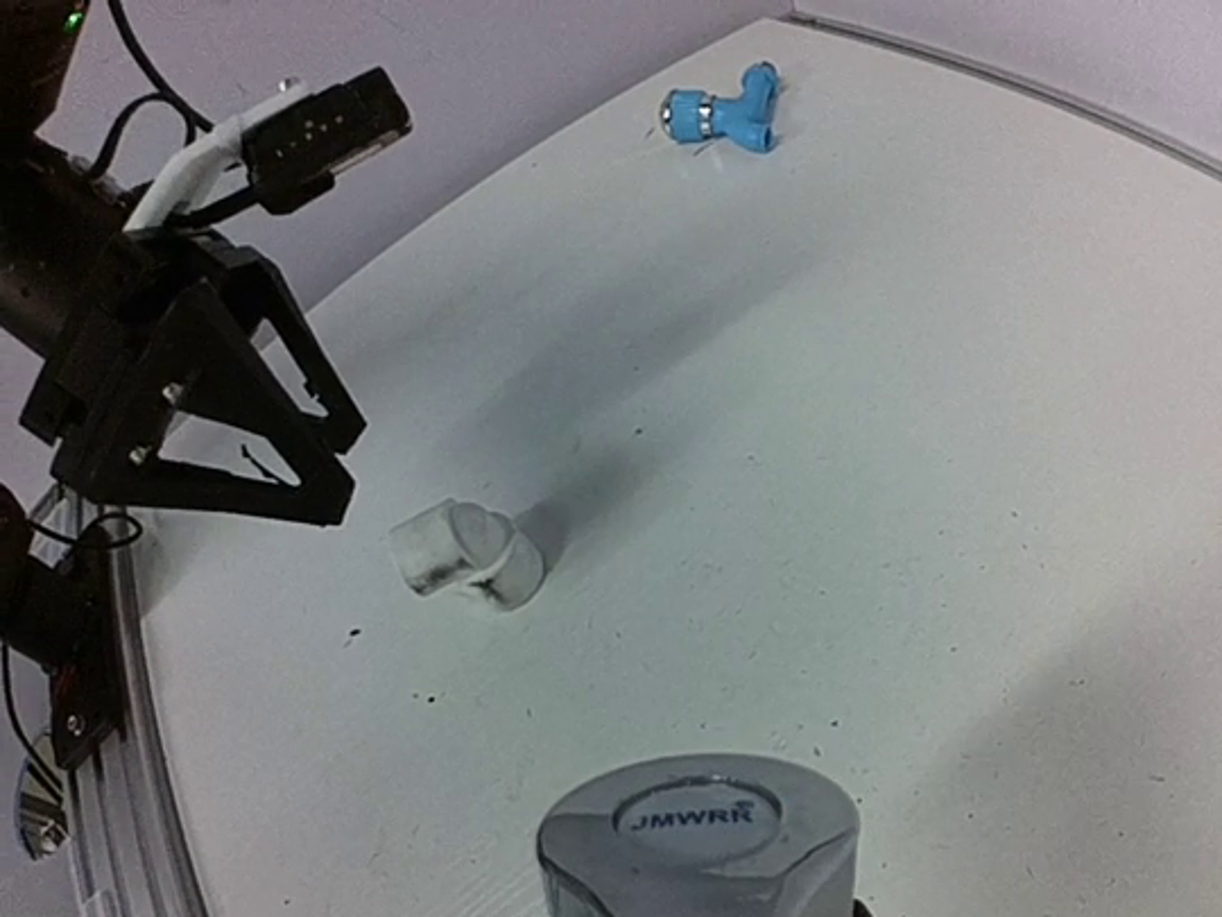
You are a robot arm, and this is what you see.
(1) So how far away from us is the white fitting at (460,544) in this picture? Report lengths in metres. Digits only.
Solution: 0.312
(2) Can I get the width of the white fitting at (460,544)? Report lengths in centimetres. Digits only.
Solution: 3.8
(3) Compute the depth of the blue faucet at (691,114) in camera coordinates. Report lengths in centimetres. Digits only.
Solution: 49.0
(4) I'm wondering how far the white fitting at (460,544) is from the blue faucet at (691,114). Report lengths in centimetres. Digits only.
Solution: 36.1
